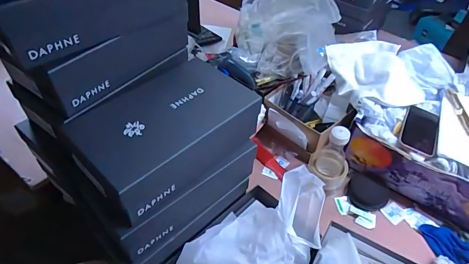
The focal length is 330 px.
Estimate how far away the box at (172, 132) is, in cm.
62.9
